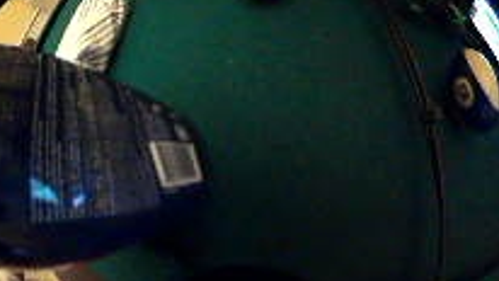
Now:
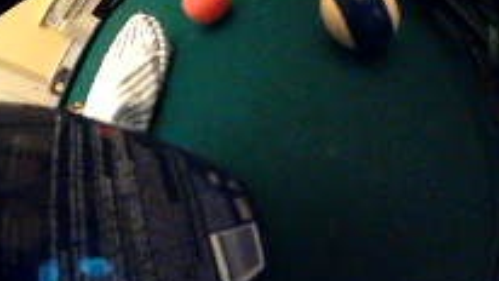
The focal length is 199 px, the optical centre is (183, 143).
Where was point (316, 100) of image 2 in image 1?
[226, 31]
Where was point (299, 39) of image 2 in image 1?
out of view
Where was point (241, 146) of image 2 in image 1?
[171, 68]
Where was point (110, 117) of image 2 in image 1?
[75, 58]
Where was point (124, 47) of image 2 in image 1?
[89, 5]
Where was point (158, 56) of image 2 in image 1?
[117, 13]
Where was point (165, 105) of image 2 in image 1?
[120, 50]
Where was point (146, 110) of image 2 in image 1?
[104, 53]
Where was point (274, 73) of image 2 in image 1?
[200, 17]
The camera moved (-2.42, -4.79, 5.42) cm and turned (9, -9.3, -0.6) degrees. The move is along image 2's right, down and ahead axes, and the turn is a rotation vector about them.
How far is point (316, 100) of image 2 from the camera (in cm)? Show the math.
In image 1: (226, 31)
Lens distortion: too large to triangulate
Depth by eye ≈ 11.7 cm
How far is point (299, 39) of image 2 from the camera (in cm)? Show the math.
In image 1: out of view, so can't triangulate
Depth by eye ≈ 13.7 cm
